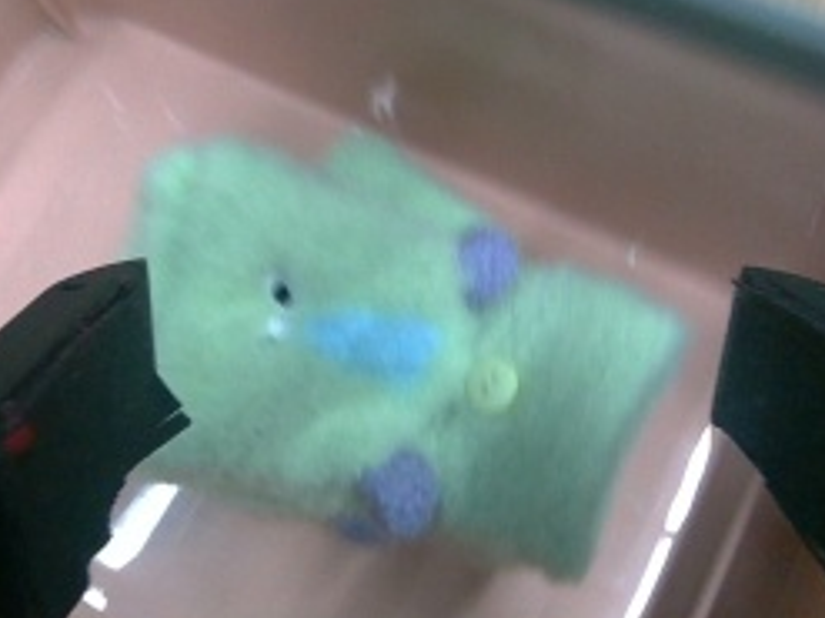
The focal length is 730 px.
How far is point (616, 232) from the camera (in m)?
0.180
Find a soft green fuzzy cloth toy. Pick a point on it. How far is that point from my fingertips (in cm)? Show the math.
Where the fingertips would meet: pixel (432, 329), depth ≈ 11.4 cm
Soft green fuzzy cloth toy: pixel (415, 379), depth ≈ 13.9 cm
Ahead = object depth − fingertip depth = 13.9 − 11.4 = 2.5 cm
Right of the fingertips ≈ -0.1 cm
Down from the fingertips ≈ 1.1 cm
Straight-line distance = √(ahead² + right² + down²) = √(2.5² + (-0.1)² + 1.1²) = 2.7 cm
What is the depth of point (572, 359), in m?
0.140
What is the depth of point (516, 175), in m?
0.182
